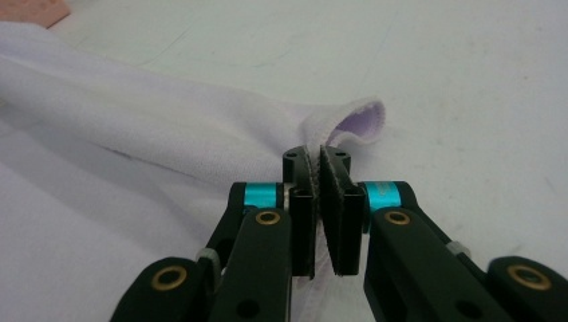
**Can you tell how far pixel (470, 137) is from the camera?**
around 164mm

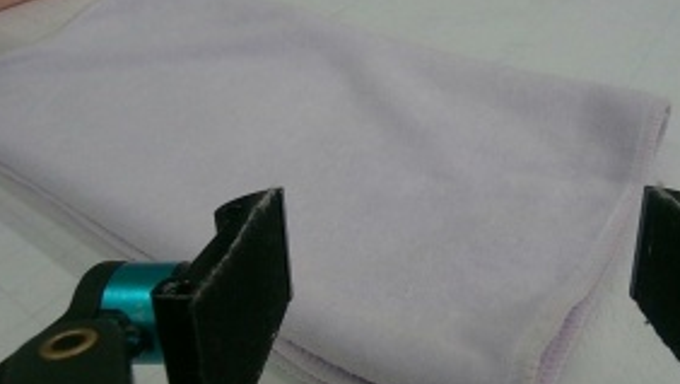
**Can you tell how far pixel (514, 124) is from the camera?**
around 248mm

